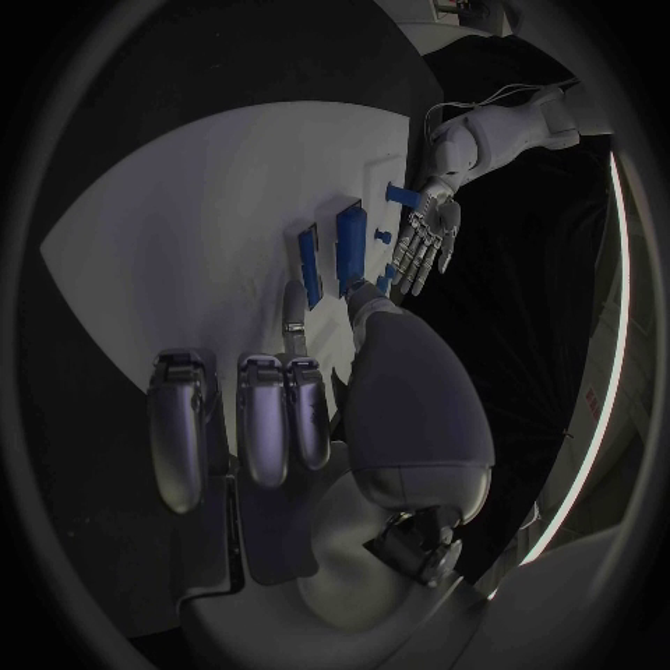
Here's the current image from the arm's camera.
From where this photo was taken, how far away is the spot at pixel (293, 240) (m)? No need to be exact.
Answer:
0.14
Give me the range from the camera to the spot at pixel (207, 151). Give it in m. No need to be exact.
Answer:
0.06
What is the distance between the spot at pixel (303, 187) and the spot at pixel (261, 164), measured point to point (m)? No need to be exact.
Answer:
0.04
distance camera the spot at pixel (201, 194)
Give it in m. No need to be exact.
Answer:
0.07
